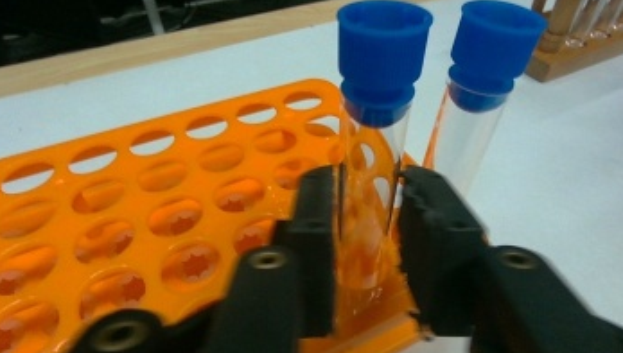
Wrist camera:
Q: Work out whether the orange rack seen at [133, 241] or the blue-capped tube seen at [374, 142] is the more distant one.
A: orange rack
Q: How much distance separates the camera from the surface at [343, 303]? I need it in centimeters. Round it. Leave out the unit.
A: 11
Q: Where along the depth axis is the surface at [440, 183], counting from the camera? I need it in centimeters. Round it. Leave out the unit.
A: 9
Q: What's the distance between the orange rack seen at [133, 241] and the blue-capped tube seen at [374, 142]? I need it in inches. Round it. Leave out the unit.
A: 4
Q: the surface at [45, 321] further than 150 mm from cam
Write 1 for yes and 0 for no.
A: 0
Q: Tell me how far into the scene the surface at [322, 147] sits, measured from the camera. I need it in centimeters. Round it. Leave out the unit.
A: 16
